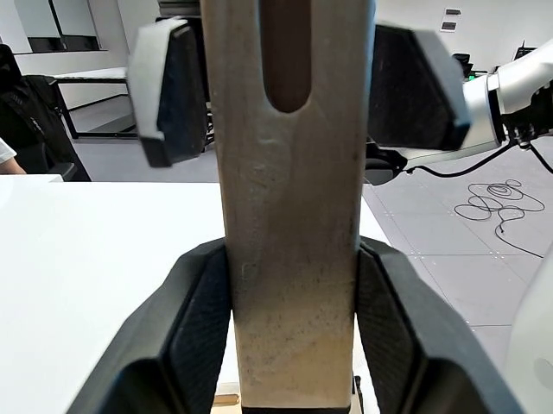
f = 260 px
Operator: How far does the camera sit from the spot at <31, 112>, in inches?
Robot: 39.4 in
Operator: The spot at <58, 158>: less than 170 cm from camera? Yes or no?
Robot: yes
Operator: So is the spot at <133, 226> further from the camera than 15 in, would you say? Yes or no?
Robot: yes
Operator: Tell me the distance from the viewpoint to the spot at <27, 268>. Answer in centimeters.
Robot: 40.5 cm
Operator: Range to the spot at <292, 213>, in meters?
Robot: 0.073 m
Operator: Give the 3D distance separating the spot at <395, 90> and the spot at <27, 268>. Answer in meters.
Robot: 0.554 m
